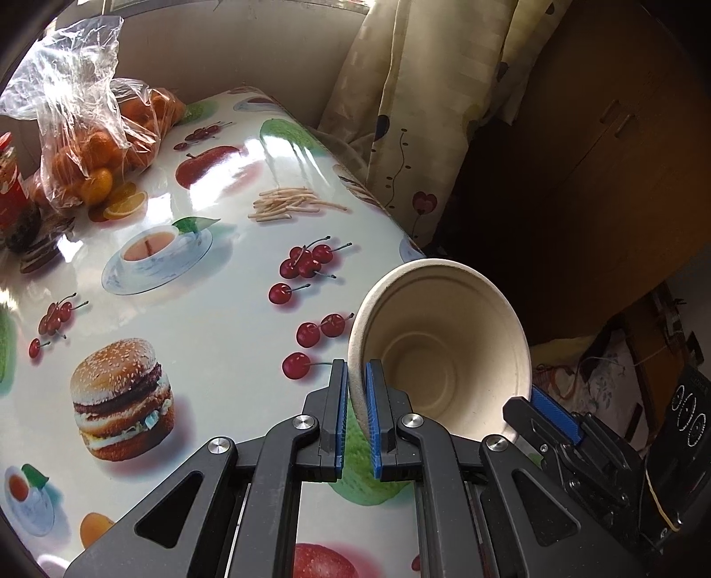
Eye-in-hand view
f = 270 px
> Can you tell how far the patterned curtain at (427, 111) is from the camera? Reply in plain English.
About 320 mm.
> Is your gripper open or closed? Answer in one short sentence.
Your gripper is nearly closed, with its two fingers close together on the rim of a bowl or cup.
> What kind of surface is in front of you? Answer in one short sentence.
It is a table with a glossy white cover printed with pictures of food.
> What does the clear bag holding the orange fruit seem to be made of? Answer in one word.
Plastic
